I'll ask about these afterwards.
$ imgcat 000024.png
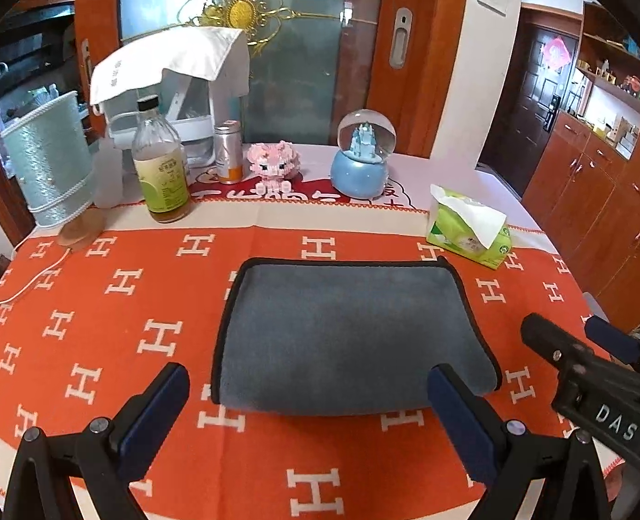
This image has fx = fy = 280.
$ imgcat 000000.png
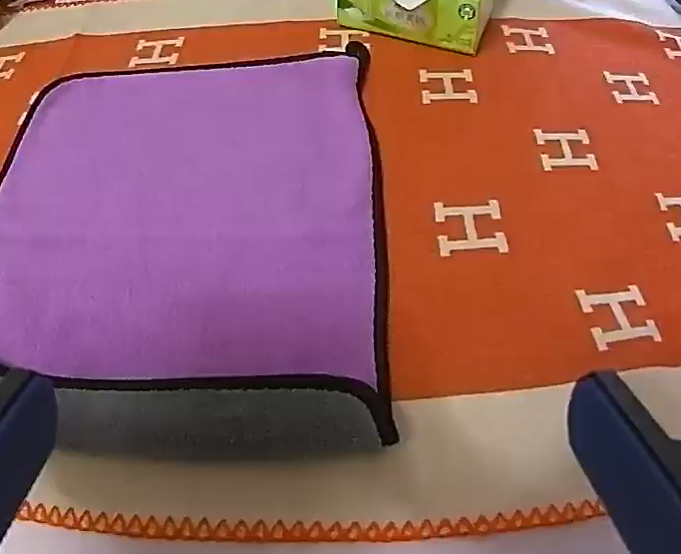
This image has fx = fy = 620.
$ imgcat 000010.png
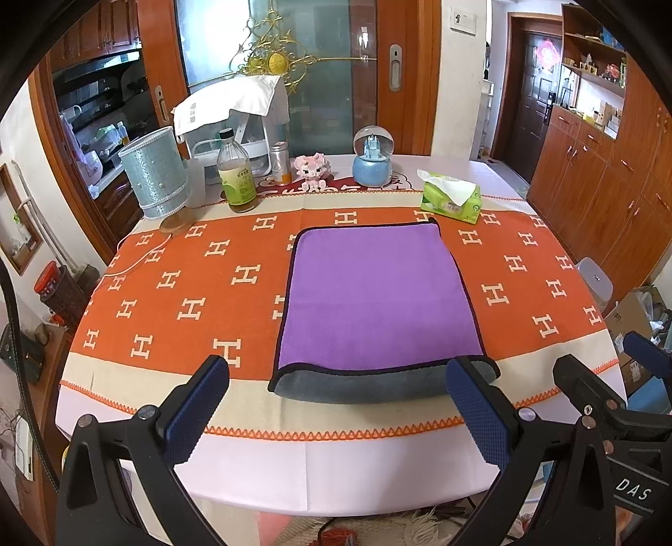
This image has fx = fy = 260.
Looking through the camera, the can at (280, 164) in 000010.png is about 60.2 centimeters away.
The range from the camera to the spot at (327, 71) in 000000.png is 48.4 centimeters.
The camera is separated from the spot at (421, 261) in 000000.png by 39.0 centimeters.
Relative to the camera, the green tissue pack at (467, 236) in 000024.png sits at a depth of 38.1 centimeters.
